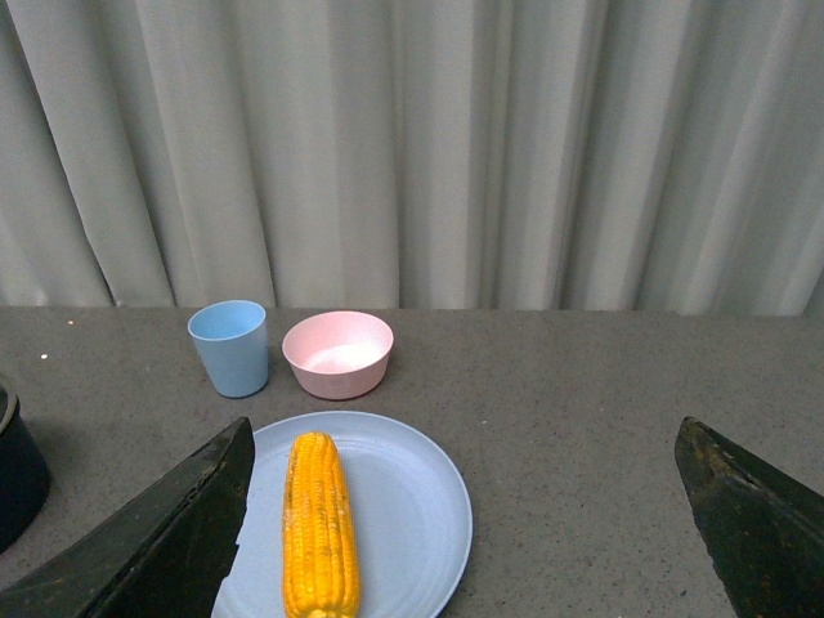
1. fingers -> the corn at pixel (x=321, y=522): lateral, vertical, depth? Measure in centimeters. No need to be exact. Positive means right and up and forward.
-7, -23, +16
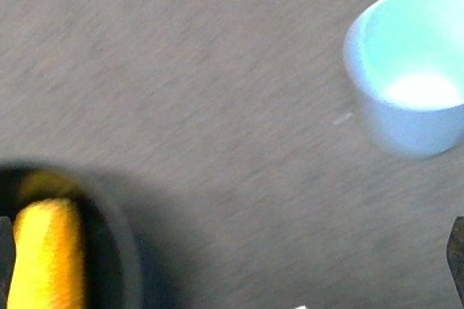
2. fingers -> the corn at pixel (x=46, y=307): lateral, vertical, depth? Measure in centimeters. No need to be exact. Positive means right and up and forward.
-8, -18, +13
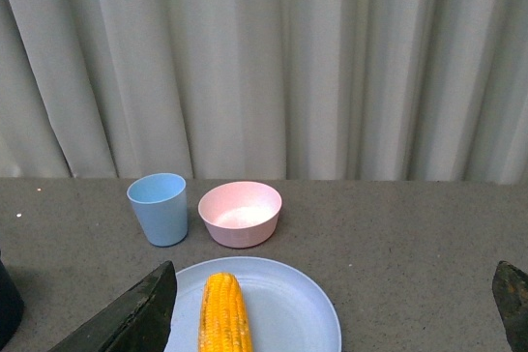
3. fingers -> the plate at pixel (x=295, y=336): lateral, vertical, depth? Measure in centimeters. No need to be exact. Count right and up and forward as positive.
-1, -27, +19
